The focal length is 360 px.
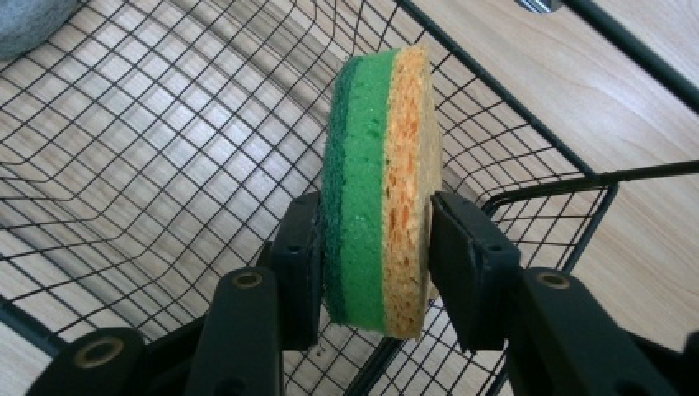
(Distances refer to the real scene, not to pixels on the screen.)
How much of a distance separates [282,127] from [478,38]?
0.130 meters

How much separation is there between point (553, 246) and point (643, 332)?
7.5 cm

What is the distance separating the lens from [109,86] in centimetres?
17.3

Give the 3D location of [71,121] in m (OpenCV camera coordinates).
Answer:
(-0.130, -0.036, 0.167)

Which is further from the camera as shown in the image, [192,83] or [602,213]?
[192,83]

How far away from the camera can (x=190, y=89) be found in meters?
0.179

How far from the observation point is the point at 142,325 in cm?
16.0

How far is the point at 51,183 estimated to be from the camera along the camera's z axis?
0.163 m

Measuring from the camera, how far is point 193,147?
6.93 inches

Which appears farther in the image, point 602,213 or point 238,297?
point 602,213

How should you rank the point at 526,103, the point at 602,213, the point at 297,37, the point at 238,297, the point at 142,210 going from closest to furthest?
the point at 238,297, the point at 602,213, the point at 142,210, the point at 297,37, the point at 526,103

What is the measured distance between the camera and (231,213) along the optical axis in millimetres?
175

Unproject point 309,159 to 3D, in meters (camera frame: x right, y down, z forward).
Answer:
(-0.021, -0.020, 0.185)

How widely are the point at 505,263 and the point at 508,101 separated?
3.08 inches

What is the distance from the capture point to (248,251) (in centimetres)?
17.4

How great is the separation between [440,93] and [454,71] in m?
0.018

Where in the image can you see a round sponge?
[379, 149]

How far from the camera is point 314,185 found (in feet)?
0.603
